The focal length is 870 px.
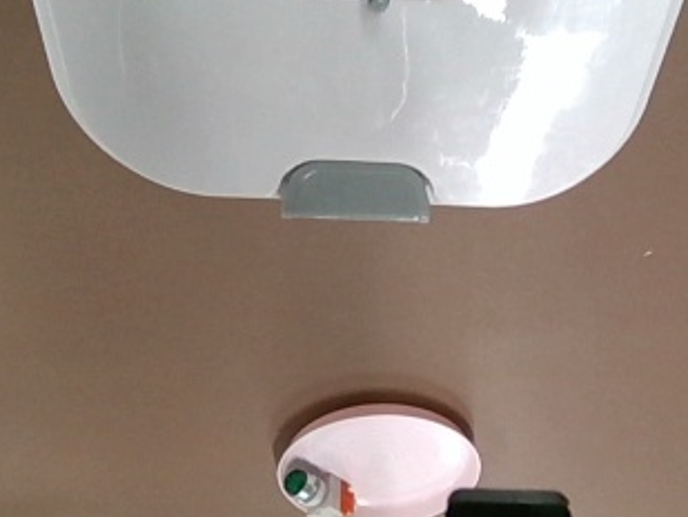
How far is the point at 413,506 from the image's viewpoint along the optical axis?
82.0 cm

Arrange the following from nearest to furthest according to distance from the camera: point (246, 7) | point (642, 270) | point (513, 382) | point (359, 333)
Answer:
point (246, 7) < point (642, 270) < point (359, 333) < point (513, 382)

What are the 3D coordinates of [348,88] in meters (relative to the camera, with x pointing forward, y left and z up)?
(0.342, -0.003, 0.066)

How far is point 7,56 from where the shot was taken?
0.511m

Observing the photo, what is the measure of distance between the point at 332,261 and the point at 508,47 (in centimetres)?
30.8

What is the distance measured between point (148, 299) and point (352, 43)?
365 mm

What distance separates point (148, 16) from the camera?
0.324 m

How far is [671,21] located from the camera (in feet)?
1.060

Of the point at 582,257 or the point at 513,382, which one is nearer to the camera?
the point at 582,257

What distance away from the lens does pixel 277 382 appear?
0.713m

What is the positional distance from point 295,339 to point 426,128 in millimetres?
349

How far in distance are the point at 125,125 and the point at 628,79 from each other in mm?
200

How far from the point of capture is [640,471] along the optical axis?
0.813 m

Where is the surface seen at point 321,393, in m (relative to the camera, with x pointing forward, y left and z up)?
(0.723, 0.017, -0.113)

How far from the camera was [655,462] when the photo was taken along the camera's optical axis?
804 mm

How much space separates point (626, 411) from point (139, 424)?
0.425 metres

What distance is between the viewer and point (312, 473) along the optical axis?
78.2cm

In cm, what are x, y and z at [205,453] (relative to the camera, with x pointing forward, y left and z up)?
(78.2, 12.1, -17.4)

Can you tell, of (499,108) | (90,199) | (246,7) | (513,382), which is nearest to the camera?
(246,7)

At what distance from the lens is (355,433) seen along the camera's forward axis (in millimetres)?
742

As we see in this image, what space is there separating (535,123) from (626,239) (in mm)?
283

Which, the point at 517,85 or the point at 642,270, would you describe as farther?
the point at 642,270

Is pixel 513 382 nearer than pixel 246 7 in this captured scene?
No
